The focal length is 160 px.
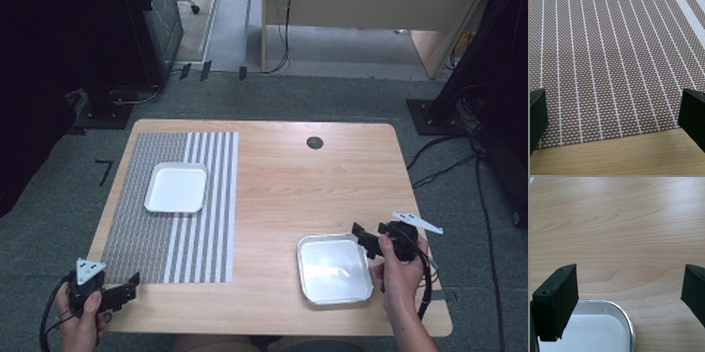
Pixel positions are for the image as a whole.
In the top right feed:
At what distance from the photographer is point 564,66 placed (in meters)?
0.121

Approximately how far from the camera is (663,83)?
0.127 m

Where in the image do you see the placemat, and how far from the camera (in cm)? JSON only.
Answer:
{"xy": [608, 90], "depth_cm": 11.7}

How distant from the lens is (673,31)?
0.510 feet

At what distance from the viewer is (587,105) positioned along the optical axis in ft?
0.359

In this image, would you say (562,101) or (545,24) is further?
(545,24)

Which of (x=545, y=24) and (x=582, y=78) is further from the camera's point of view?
(x=545, y=24)

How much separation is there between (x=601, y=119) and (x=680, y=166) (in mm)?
56

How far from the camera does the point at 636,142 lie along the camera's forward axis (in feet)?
0.338

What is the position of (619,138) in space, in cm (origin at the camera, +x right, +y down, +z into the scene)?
(0.1, 3.3, 10.3)

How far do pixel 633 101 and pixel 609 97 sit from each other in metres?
0.017

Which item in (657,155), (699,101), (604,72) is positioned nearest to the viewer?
(699,101)

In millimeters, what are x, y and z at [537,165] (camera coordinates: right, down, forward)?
(-47, 47, 88)

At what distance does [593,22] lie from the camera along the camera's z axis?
0.148 meters

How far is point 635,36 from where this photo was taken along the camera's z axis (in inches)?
5.76

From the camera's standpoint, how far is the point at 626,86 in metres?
0.121

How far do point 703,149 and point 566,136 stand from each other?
0.075 metres

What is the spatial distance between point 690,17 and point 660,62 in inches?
2.79
